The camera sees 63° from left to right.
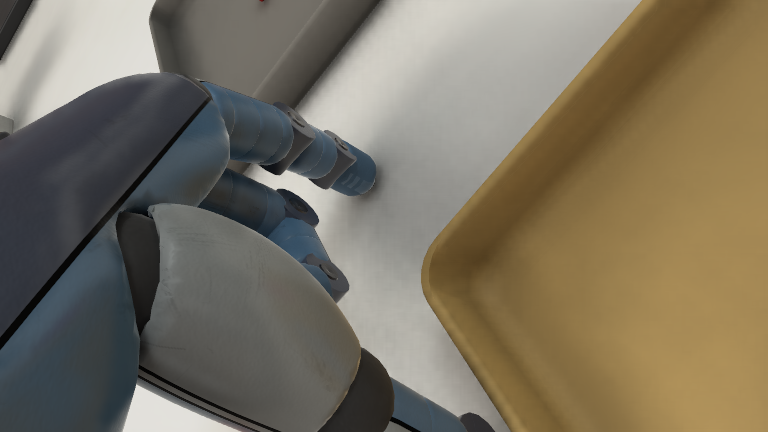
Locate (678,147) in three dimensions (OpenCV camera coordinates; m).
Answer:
(0.058, -0.014, 0.123)

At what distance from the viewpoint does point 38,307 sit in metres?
0.061

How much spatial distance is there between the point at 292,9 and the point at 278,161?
120 mm

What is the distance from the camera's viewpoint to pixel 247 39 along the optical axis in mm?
269

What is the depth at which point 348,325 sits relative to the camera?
0.095m

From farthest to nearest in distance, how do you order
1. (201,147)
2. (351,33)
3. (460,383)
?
(351,33) > (460,383) > (201,147)

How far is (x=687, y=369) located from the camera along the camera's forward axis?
0.110 meters

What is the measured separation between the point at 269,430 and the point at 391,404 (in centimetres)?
2.0

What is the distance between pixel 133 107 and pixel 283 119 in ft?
0.176

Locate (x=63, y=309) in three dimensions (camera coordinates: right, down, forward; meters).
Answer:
(-0.032, 0.009, 0.063)

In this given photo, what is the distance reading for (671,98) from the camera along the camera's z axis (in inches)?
5.00

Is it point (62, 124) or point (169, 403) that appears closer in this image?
point (62, 124)

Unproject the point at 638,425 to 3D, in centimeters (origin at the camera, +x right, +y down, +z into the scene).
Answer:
(4.6, 3.8, 11.3)

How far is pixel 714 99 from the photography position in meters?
0.121

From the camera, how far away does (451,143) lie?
17.1cm

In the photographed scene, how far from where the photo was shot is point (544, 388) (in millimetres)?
125

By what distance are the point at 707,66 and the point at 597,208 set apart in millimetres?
35

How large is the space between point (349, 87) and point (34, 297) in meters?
0.160

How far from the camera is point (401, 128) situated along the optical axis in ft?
0.613

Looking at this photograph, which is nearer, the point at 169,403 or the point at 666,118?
the point at 666,118

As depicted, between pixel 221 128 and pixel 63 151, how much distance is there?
3.4cm

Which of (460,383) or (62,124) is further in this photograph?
(460,383)

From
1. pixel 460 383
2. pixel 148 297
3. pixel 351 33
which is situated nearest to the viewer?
pixel 148 297
